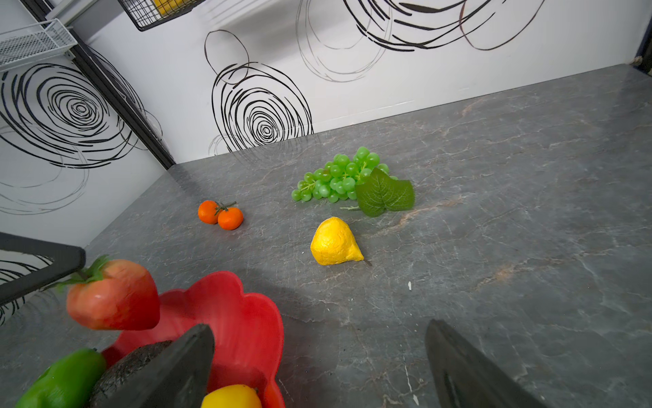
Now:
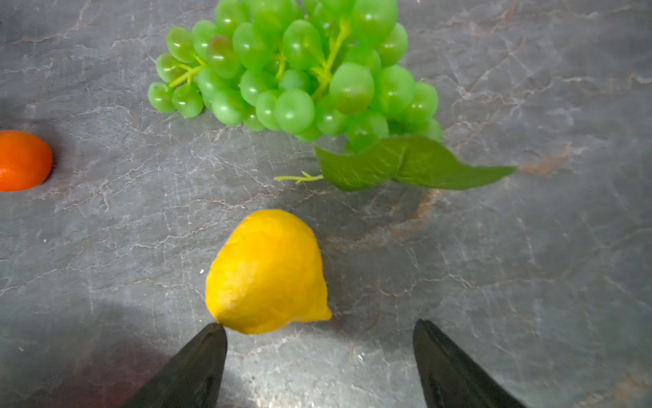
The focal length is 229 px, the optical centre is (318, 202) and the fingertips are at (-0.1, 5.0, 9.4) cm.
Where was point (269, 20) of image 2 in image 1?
[342, 163]
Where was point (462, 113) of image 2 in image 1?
[416, 190]
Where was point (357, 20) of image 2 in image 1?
[368, 160]
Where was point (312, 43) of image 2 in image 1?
[355, 167]
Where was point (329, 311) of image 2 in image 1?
[361, 257]
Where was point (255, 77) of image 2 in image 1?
[335, 179]
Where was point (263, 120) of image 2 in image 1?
[338, 190]
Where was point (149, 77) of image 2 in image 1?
[289, 192]
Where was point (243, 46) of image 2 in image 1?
[333, 170]
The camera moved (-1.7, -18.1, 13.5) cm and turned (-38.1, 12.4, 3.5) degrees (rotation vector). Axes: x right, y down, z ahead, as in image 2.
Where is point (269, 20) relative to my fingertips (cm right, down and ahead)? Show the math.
Match in image 1: (342, 163)
Lens distortion: small
Without the rotation = (342, 163) rotated by (38.1, -12.4, -3.5) degrees = (280, -52)
Disparity in y = -52 - 20 = -72 px
Pixels from centre = -52 - 202 = -254 px
Depth = (focal length * move down - pixels from centre * move ahead) / disparity = (229 * (-18.1) - (-254) * 13.5) / (-72) = (-4144.9 - (-3429)) / (-72) = -715.9 / (-72) = 9.9 cm
Right of the camera ≈ -2.1 cm
Down from the camera ≈ -7.3 cm
From the fingertips = (right, down, depth) - fingertips = (-2.1, -7.3, 9.9) - (-0.1, 5.0, 9.4) = (-2.0, -12.3, 0.5) cm
If I closed now, would that point be between the fingertips? no
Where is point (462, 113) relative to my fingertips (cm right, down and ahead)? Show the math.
Match in image 1: (416, 190)
Lens distortion: small
Without the rotation = (416, 190) rotated by (38.1, -12.4, -3.5) degrees = (374, 4)
Disparity in y = 4 - 113 = -109 px
Pixels from centre = 4 - 202 = -198 px
Depth = (focal length * move down - pixels from centre * move ahead) / disparity = (229 * (-18.1) - (-198) * 13.5) / (-109) = (-4144.9 - (-2673)) / (-109) = -1471.9 / (-109) = 13.5 cm
Right of the camera ≈ 8.6 cm
Down from the camera ≈ -4.9 cm
From the fingertips = (right, down, depth) - fingertips = (8.6, -4.9, 13.5) - (-0.1, 5.0, 9.4) = (8.7, -9.9, 4.1) cm
If I closed now, would that point be between the fingertips? no
